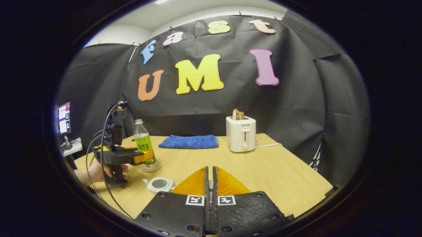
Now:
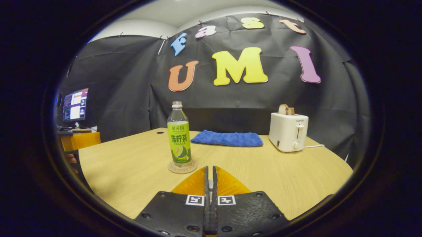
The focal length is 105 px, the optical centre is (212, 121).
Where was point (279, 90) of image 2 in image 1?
[234, 95]
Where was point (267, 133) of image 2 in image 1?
[225, 135]
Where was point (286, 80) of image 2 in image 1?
[240, 85]
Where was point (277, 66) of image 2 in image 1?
[234, 72]
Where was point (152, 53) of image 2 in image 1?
[124, 62]
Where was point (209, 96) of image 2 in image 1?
[172, 104]
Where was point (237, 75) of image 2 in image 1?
[196, 83]
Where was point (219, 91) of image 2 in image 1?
[181, 99]
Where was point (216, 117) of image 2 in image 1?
[180, 123]
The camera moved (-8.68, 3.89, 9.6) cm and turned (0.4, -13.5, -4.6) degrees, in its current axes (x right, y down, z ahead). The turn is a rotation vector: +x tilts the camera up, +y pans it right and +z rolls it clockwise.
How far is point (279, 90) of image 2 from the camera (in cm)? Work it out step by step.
Same point in image 1: (234, 95)
Lens distortion: too large to triangulate
Depth ≈ 49.3 cm
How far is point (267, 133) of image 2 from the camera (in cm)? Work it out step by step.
Same point in image 1: (225, 135)
Lens distortion: too large to triangulate
Depth ≈ 57.8 cm
